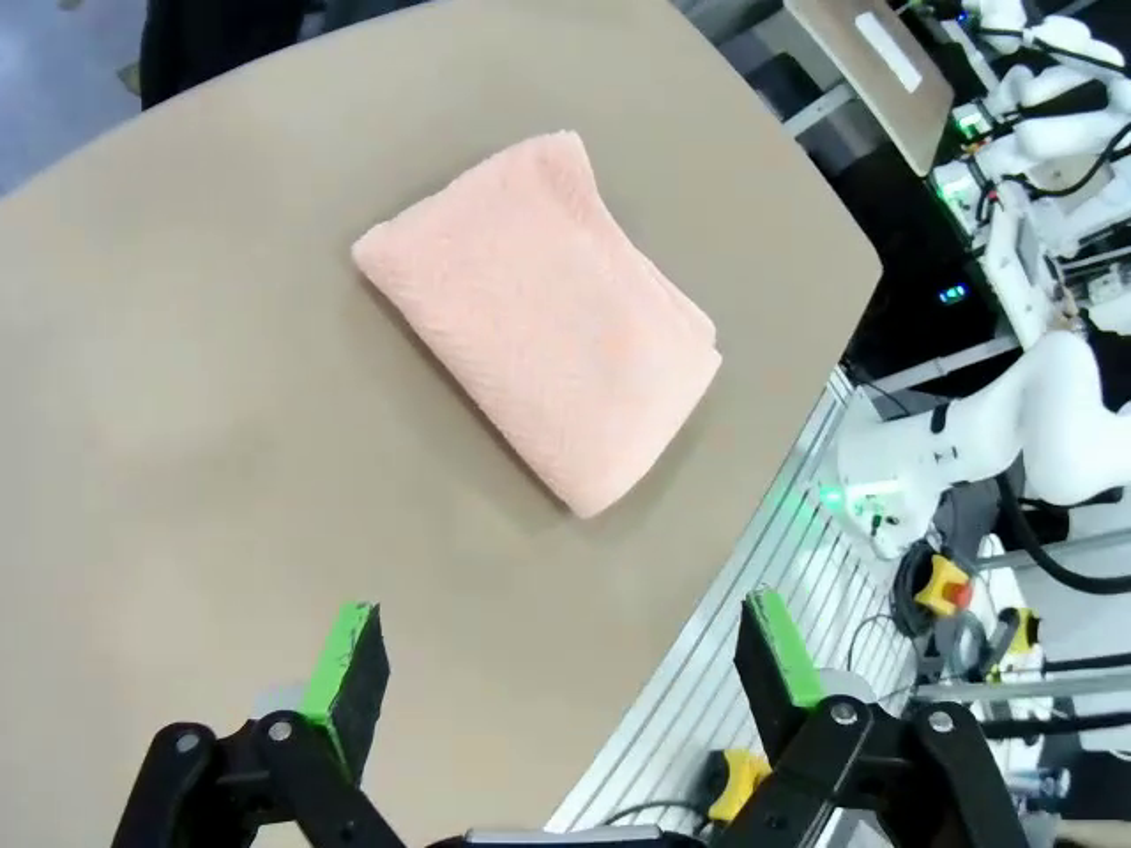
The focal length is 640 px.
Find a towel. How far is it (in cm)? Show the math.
Pixel: (539, 310)
Edges: (451, 182), (670, 439)
Span in pixels = √((670 - 451)² + (439 - 182)²) = 338 px
Physical span ≈ 24.5 cm
Depth = focal length · physical span / span in pixels = 640 · 24.5 / 338 = 46.4 cm
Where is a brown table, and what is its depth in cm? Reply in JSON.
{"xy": [179, 444], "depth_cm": 34.6}
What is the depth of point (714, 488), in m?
0.562
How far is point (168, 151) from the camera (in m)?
0.378
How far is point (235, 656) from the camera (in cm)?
33.3
